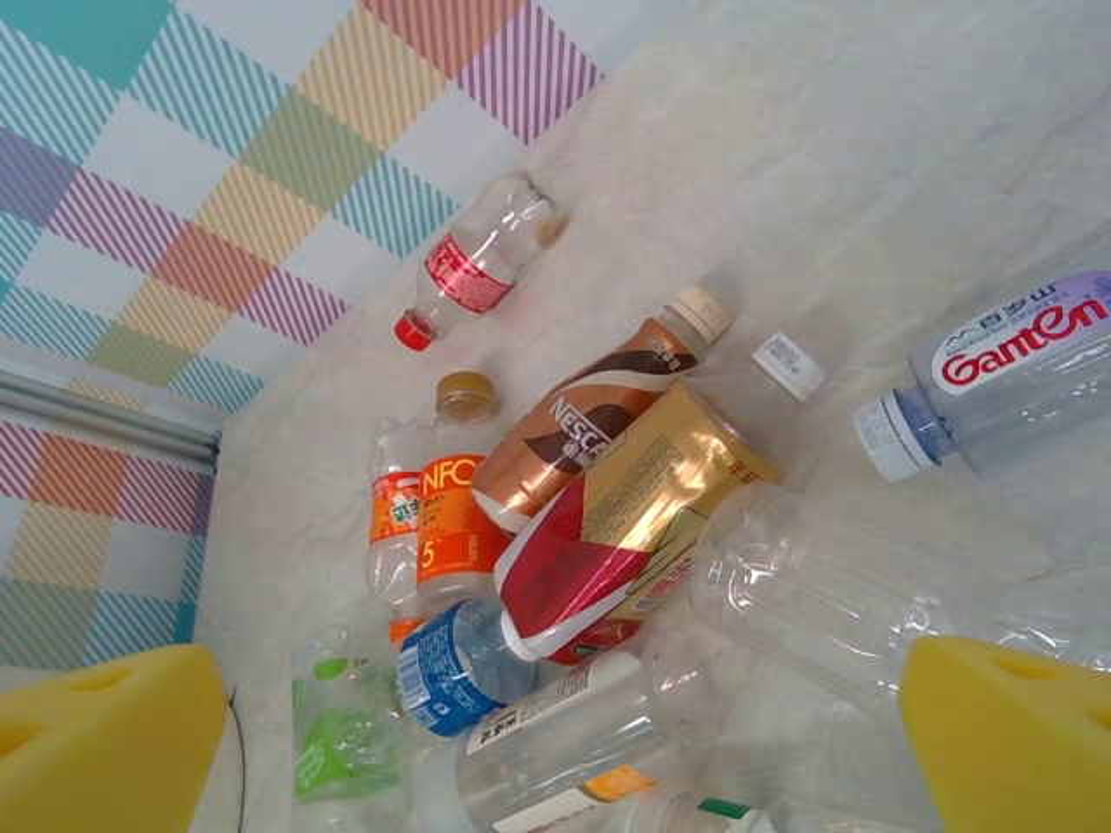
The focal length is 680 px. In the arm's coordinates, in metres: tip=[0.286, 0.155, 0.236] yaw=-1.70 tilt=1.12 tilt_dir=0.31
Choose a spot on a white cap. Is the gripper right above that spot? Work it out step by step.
White cap: at (886, 432)
Where the gripper would land: (978, 736)
Error right in the picture ~ 0.007 m (measured in the arm's xy plane; from this camera angle, the point appears left of the landing spot)
Error up in the picture ~ 0.102 m
Picture right, in the arm's axes = (cos(yaw), sin(yaw)) = (cos(-1.70), sin(-1.70)) = (-0.129, -0.992)
Picture up, in the arm's axes = (-sin(yaw), cos(yaw)) = (0.992, -0.129)
Move = error right * picture right + error up * picture up = 0.007 * (-0.129, -0.992) + 0.102 * (0.992, -0.129) = (0.100, -0.020) m
Target = tip + move = (0.286, 0.155) + (0.100, -0.020) = (0.386, 0.135) m
Length of the move = sqrt(0.100**2 + (-0.020)**2) = 0.102 m
Lined up (within 0.02 m)? 0.102 >= 0.02, so no
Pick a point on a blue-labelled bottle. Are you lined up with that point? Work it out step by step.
Blue-labelled bottle: at (1016, 377)
Where the gripper would land: (978, 736)
Error right in the picture ~ 0.052 m
Error up in the picture ~ 0.103 m
Picture right, in the arm's axes = (cos(yaw), sin(yaw)) = (cos(-1.70), sin(-1.70)) = (-0.129, -0.992)
Picture up, in the arm's axes = (-sin(yaw), cos(yaw)) = (0.992, -0.129)
Move = error right * picture right + error up * picture up = 0.052 * (-0.129, -0.992) + 0.103 * (0.992, -0.129) = (0.095, -0.065) m
Target = tip + move = (0.286, 0.155) + (0.095, -0.065) = (0.381, 0.090) m
Length of the move = sqrt(0.095**2 + (-0.065)**2) = 0.115 m
Lined up (within 0.02 m)? 0.115 >= 0.02, so no
